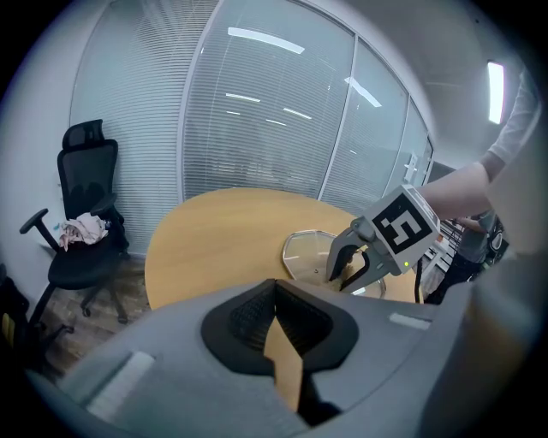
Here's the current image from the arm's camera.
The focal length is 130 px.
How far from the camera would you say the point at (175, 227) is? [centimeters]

32.4

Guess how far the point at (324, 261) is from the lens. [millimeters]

329

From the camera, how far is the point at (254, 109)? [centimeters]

67.3

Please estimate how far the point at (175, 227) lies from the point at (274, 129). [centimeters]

81.2

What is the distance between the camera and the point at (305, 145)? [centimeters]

87.9

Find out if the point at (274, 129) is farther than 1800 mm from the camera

No

